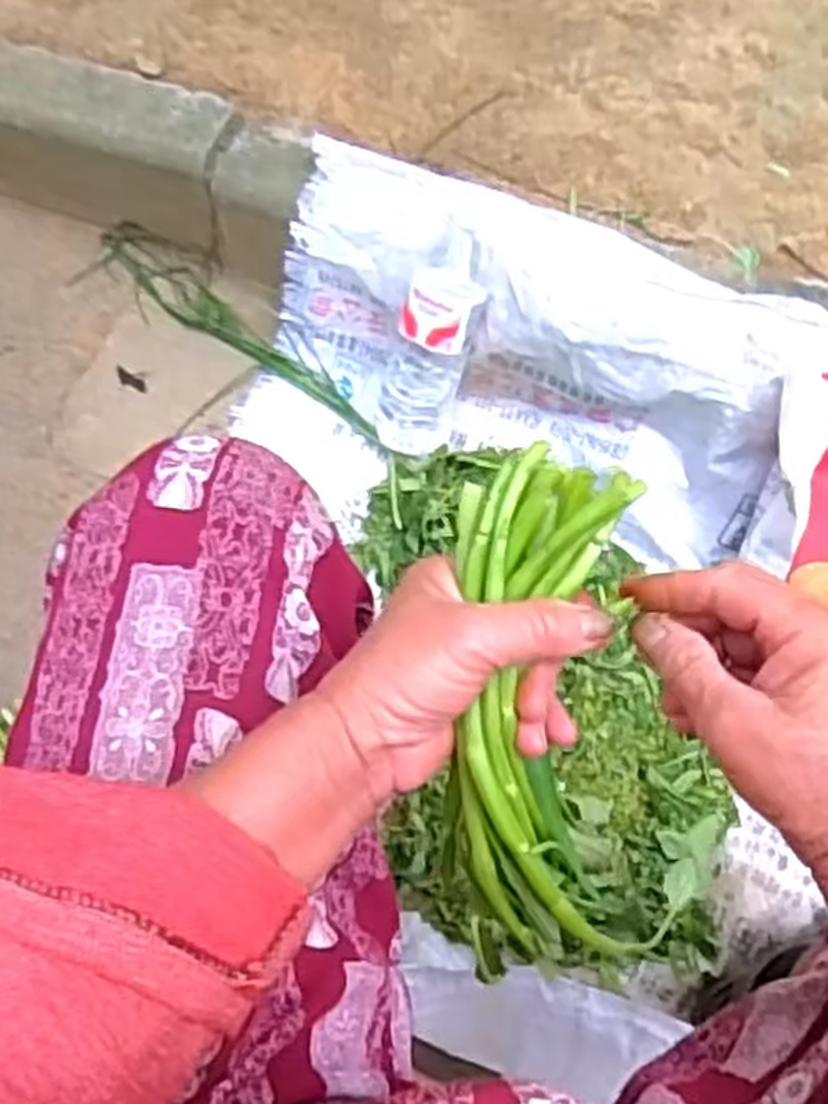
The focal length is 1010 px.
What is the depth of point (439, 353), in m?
0.835
